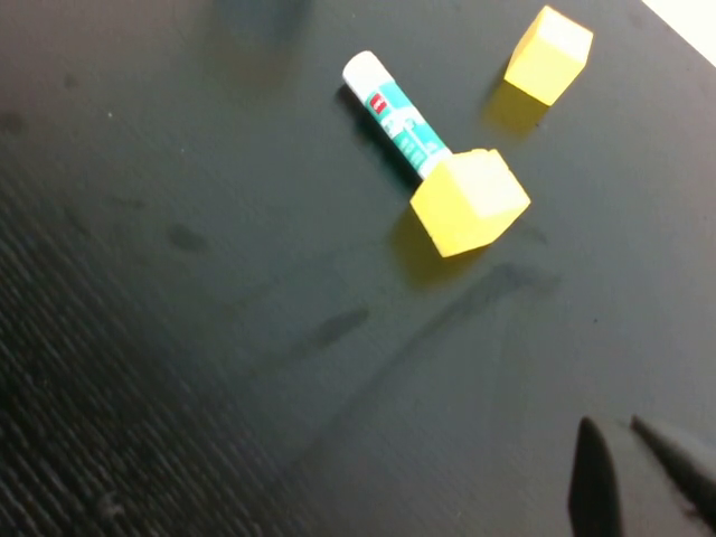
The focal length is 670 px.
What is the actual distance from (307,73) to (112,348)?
169 mm

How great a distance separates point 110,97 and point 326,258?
0.110 metres

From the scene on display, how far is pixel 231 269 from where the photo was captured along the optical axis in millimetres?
263

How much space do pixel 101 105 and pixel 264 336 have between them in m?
0.115

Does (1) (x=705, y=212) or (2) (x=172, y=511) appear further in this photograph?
(1) (x=705, y=212)

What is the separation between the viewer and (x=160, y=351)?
0.237 meters

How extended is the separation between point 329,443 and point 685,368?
0.196 m

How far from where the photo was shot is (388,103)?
1.058 ft

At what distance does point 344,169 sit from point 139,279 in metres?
0.109

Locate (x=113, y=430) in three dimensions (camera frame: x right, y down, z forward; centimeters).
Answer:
(-7.5, 4.9, 21.8)

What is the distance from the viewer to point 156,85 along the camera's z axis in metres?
0.290

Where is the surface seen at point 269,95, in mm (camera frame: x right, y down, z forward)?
(-37, -84, 313)

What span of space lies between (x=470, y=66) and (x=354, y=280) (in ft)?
0.565

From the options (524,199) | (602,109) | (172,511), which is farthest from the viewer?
(602,109)

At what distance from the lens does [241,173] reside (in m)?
0.286

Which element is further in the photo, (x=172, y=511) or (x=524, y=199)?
(x=524, y=199)

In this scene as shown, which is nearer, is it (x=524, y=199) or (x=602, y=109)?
(x=524, y=199)

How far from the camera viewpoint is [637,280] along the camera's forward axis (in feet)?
1.158

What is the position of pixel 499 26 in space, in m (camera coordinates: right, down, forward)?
(0.092, -0.153, 0.415)

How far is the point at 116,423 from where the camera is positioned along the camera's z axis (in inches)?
8.65

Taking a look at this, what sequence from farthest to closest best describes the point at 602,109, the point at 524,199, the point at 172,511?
the point at 602,109, the point at 524,199, the point at 172,511

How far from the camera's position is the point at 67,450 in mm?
210

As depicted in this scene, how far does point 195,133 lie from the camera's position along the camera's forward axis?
0.286 m
